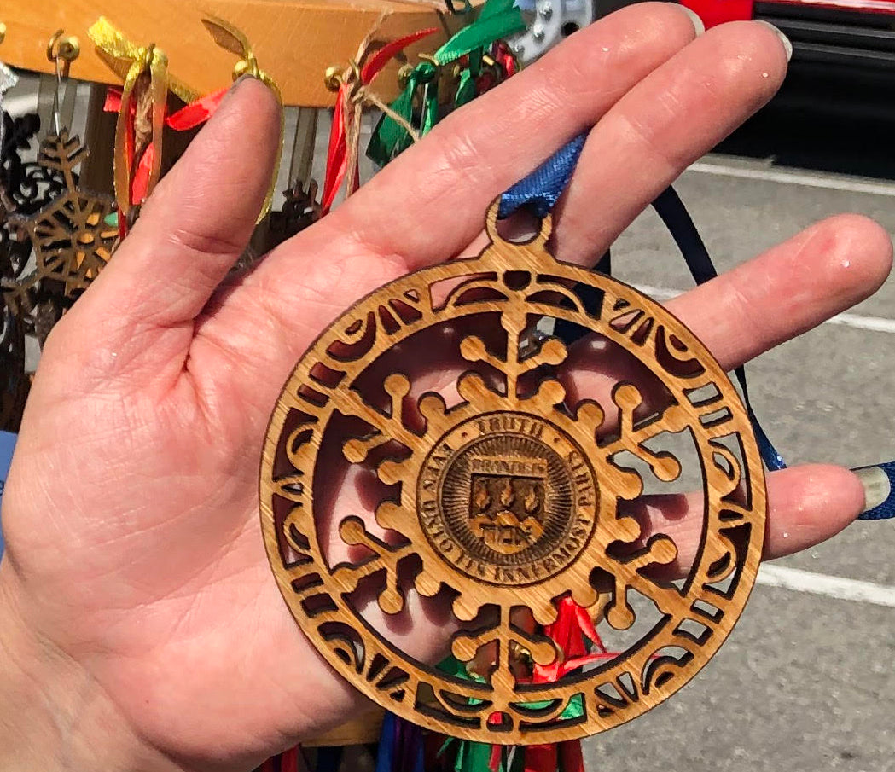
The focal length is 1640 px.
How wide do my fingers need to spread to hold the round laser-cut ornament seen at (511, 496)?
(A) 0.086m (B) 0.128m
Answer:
(A)
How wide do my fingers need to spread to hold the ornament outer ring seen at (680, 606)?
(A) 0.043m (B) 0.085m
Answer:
(B)
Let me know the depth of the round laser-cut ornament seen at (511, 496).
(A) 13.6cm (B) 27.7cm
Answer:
(B)
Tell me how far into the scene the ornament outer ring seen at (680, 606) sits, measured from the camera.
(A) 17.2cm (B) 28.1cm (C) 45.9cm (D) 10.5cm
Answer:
(B)
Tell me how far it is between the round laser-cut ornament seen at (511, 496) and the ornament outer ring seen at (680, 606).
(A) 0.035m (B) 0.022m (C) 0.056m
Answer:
(A)
